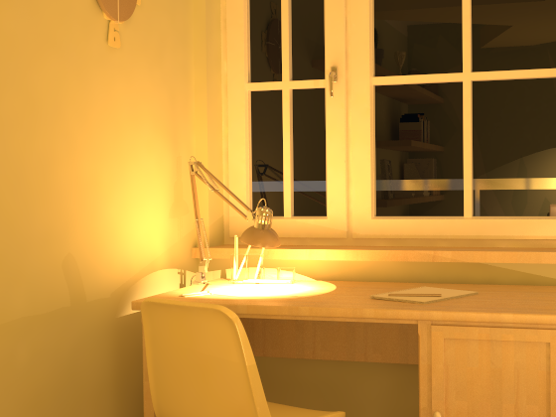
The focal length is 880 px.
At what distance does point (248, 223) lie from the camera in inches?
141

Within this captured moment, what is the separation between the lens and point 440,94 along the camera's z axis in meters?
3.33

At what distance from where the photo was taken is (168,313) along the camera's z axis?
93.0 inches

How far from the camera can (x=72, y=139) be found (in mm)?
2723

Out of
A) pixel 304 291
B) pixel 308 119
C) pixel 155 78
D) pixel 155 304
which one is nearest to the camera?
pixel 155 304

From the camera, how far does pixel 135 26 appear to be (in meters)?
3.08

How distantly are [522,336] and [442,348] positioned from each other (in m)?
0.23

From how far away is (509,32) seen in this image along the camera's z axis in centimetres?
323

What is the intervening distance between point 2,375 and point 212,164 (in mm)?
1383

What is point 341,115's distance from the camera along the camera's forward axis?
11.3 feet

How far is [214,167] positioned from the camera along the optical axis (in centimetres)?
357

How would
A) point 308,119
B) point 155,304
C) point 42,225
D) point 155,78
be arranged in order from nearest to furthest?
point 155,304
point 42,225
point 155,78
point 308,119

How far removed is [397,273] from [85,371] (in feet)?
3.85

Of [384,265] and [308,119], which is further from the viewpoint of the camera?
[308,119]

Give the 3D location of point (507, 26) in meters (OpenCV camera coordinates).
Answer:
(0.86, -0.68, 3.23)

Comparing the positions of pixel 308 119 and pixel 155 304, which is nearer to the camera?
pixel 155 304

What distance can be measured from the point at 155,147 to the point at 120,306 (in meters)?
0.60

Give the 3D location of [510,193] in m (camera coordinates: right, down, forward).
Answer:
(0.87, -0.06, 3.25)

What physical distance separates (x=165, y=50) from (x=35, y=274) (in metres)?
1.10

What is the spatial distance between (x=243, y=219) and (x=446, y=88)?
3.17ft

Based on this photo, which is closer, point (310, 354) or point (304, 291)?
point (304, 291)

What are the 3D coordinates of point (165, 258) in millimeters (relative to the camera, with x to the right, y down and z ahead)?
(-415, 185, 3283)

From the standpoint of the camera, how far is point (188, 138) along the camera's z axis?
11.4 feet
